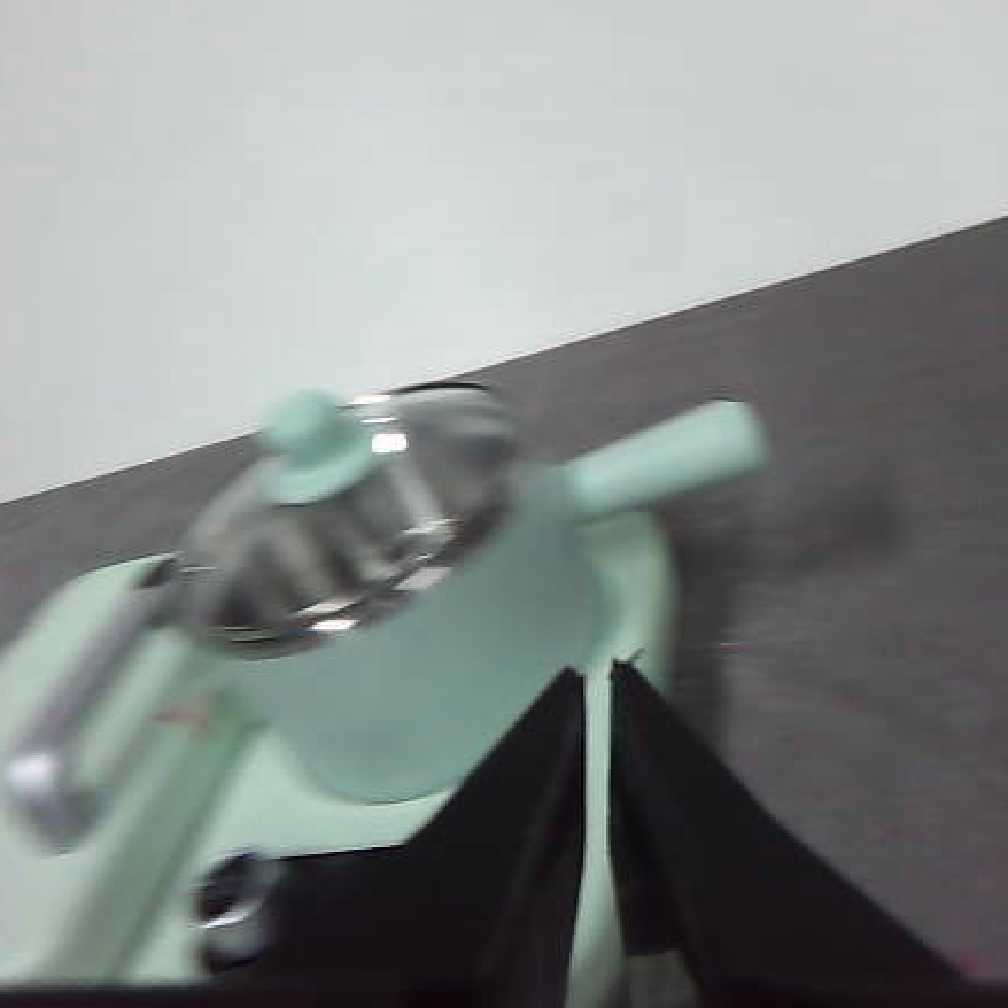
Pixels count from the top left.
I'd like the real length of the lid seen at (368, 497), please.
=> Best guess, 15.1 centimeters.
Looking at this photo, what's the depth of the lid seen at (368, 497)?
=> Approximately 40.6 centimeters.
